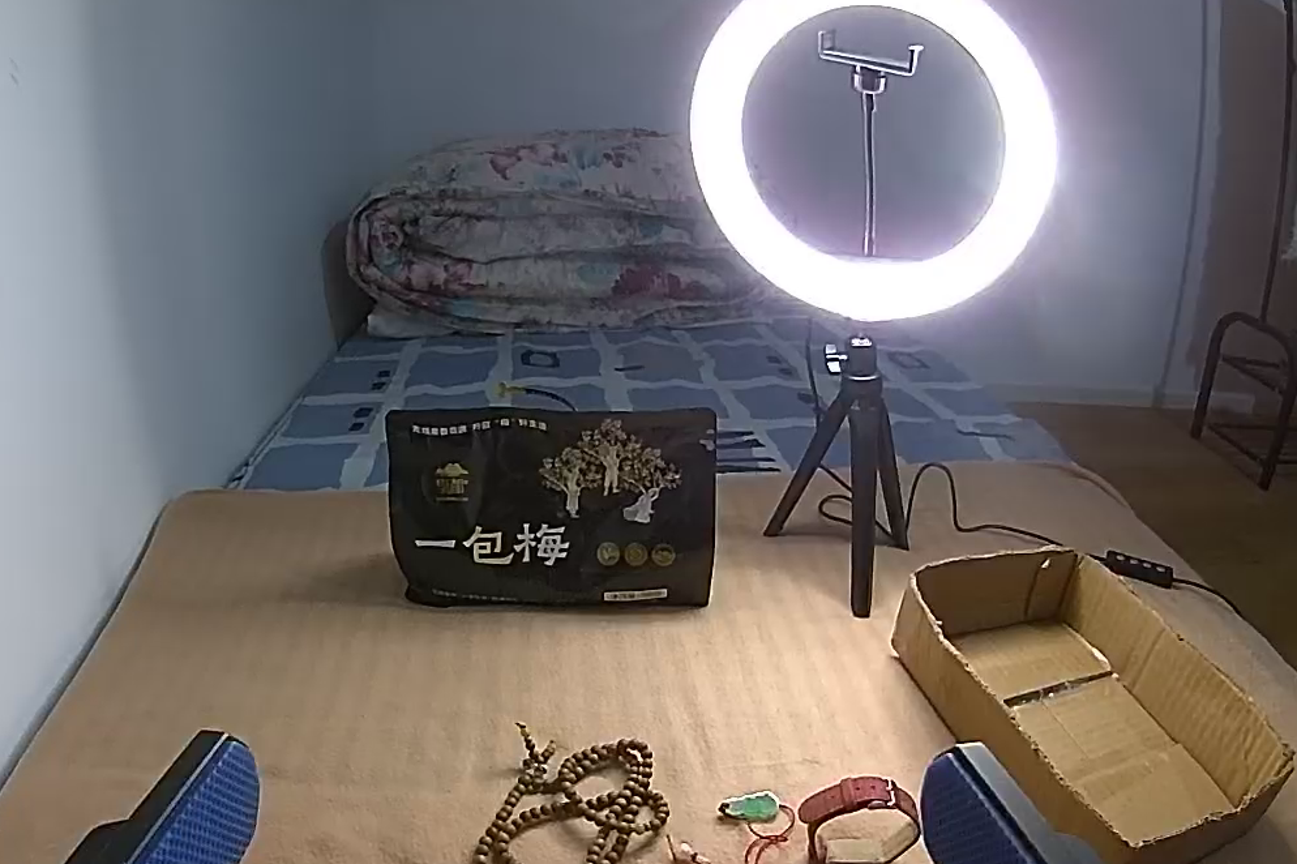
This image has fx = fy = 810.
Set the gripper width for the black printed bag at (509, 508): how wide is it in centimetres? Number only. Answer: 14.1
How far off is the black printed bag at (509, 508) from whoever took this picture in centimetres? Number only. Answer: 57.4
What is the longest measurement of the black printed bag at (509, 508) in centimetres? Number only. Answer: 23.3
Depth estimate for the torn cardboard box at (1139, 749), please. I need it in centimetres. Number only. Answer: 41.3
